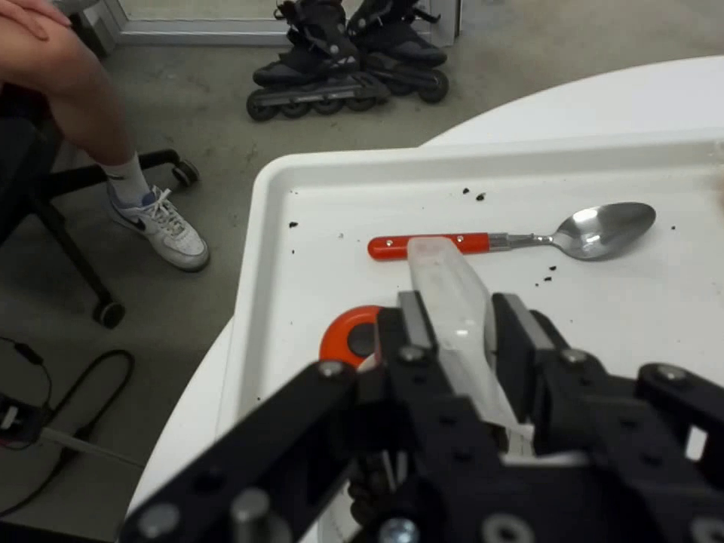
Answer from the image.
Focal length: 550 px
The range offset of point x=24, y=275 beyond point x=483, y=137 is 38.1 in.
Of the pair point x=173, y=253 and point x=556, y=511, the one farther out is point x=173, y=253.
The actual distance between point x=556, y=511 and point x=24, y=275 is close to 63.9 in.
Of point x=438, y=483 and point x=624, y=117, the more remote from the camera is point x=624, y=117.
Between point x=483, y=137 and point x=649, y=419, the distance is 15.3 in.
